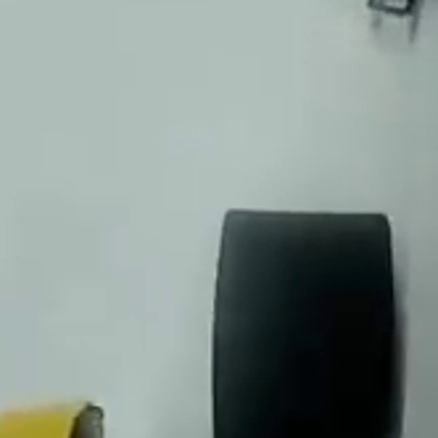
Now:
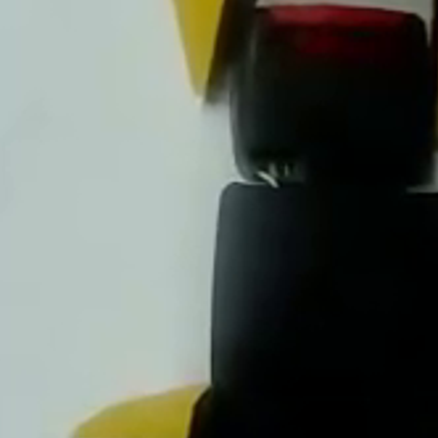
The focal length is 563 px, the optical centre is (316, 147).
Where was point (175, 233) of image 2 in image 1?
[206, 256]
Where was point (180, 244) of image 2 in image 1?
[209, 264]
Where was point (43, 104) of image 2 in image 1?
[120, 149]
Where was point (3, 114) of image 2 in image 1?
[87, 152]
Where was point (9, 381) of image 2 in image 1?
[53, 346]
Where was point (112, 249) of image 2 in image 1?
[155, 260]
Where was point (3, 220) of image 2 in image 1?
[74, 228]
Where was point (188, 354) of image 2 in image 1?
[199, 345]
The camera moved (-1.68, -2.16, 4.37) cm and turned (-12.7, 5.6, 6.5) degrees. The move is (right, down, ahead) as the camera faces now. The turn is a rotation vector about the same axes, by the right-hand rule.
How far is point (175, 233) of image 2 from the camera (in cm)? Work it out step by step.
In image 1: (206, 256)
Lens distortion: small
With the camera's turn undone = (206, 256) rotated by (12.7, -5.6, -6.5) degrees = (157, 146)
Parallax in y = 146 - 233 = -87 px
Pixels from centre = 146 - 147 = -1 px
Depth = (focal length × move down - pixels from centre × move ahead) / parallax = (563 × (-2.16) - (-1) × 4.37) / (-87) = (-1216.08 - (-4.37)) / (-87) = -1211.71 / (-87) = 13.9 cm
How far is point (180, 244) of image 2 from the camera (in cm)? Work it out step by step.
In image 1: (209, 264)
Lens distortion: small
With the camera's turn undone = (209, 264) rotated by (12.7, -5.6, -6.5) degrees = (161, 153)
Parallax in y = 153 - 244 = -91 px
Pixels from centre = 153 - 147 = 6 px
Depth = (focal length × move down - pixels from centre × move ahead) / parallax = (563 × (-2.16) - 6 × 4.37) / (-91) = (-1216.08 - 26.22) / (-91) = -1242.3 / (-91) = 13.7 cm
